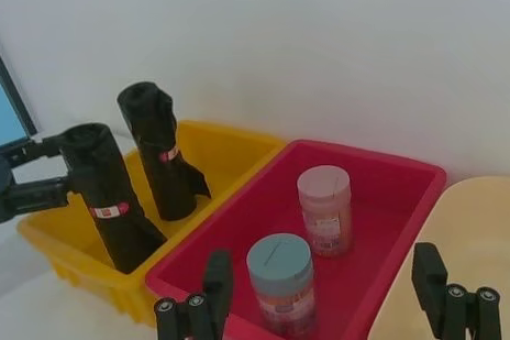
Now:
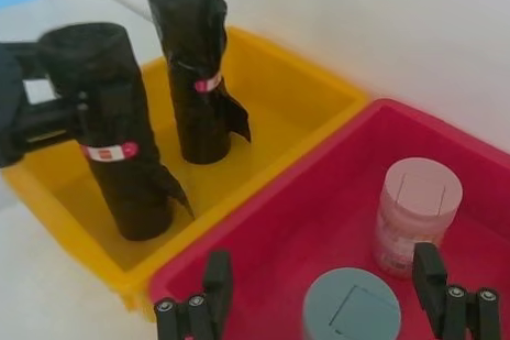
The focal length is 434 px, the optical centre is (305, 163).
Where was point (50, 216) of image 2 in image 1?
[70, 257]
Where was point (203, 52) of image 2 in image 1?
[161, 131]
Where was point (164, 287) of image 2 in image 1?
[157, 277]
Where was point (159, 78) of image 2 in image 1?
[136, 163]
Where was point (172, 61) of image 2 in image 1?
[140, 142]
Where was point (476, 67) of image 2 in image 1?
[346, 102]
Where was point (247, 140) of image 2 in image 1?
[208, 197]
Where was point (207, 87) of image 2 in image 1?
[168, 157]
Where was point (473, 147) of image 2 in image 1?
[360, 155]
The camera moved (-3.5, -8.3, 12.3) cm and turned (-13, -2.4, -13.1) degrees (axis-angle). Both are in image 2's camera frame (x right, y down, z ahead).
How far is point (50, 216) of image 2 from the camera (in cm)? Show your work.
In image 1: (70, 257)
Lens distortion: small
With the camera's turn undone = (70, 257) rotated by (13, 2.4, 13.1) degrees = (91, 105)
Parallax in y = 105 - 216 = -111 px
Pixels from centre = 105 - 163 = -58 px
Depth = (focal length * move down - pixels from centre * move ahead) / parallax = (434 * (-8.3) - (-58) * 12.3) / (-111) = (-3602.2 - (-713.4)) / (-111) = -2888.8 / (-111) = 26.0 cm
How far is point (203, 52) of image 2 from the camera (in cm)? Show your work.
In image 1: (161, 131)
Lens distortion: small
With the camera's turn undone = (161, 131) rotated by (13, 2.4, 13.1) degrees = (197, -1)
Parallax in y = -1 - 52 = -53 px
Pixels from centre = -1 - 163 = -164 px
Depth = (focal length * move down - pixels from centre * move ahead) / parallax = (434 * (-8.3) - (-164) * 12.3) / (-53) = (-3602.2 - (-2017.2)) / (-53) = -1585 / (-53) = 29.9 cm
